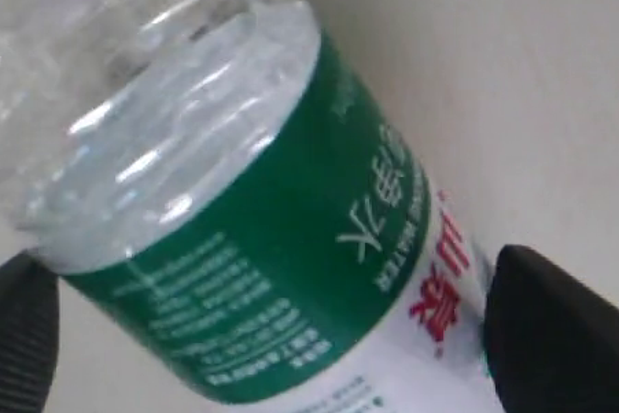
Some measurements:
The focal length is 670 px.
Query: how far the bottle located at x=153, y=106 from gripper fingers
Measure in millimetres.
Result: 47
